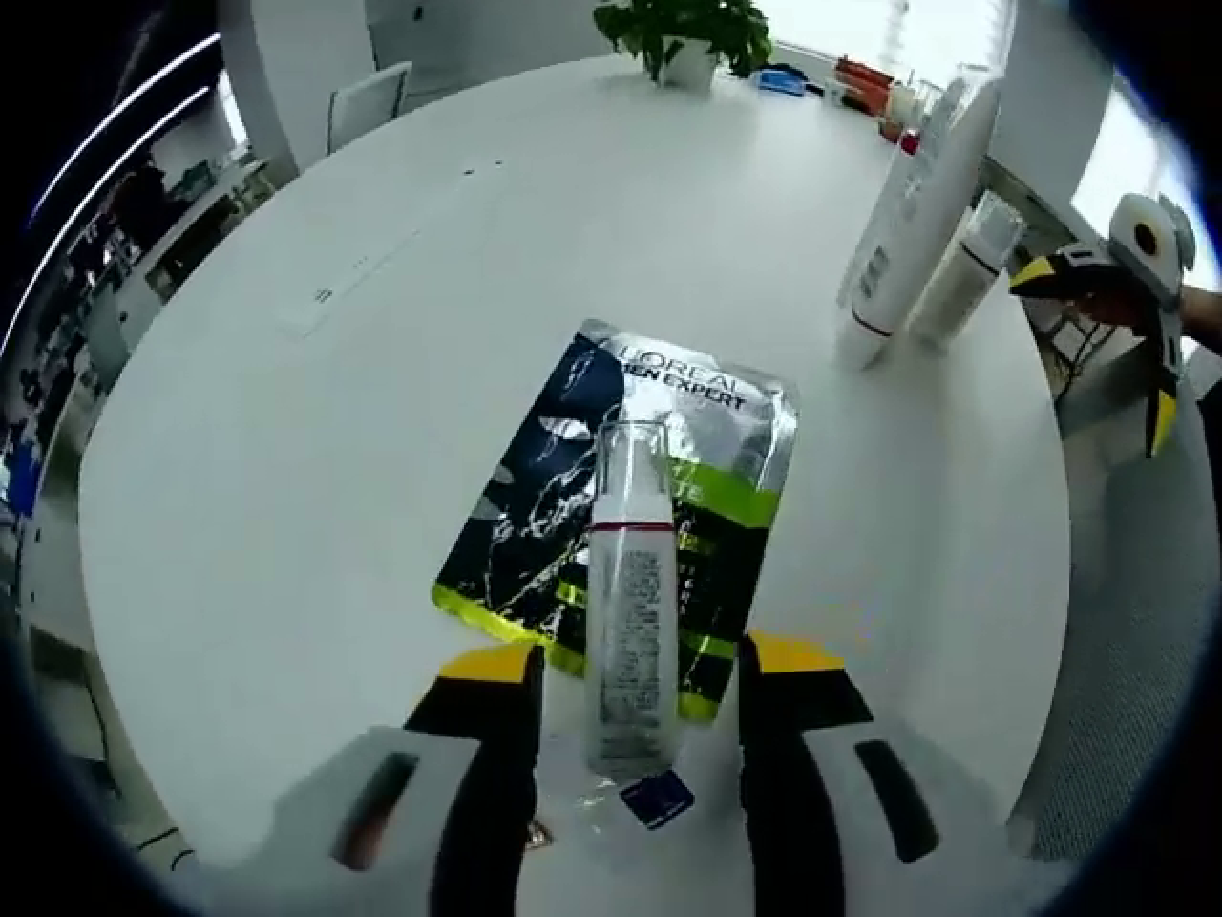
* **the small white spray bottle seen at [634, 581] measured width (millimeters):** 28
